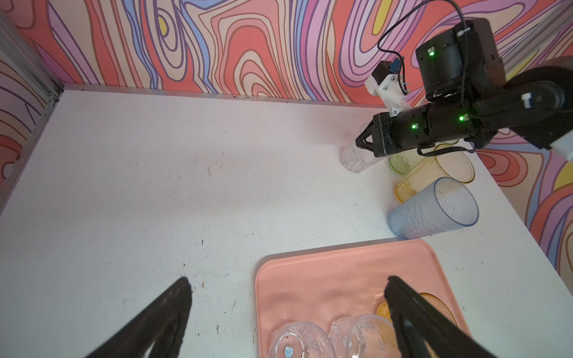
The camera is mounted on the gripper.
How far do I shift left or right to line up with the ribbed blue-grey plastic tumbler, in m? right 0.241
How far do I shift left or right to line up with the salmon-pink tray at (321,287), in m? right 0.060
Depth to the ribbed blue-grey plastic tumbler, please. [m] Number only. 0.334
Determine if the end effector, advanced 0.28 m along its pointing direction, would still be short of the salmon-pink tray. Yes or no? No
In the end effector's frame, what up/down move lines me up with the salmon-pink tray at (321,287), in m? down 0.239
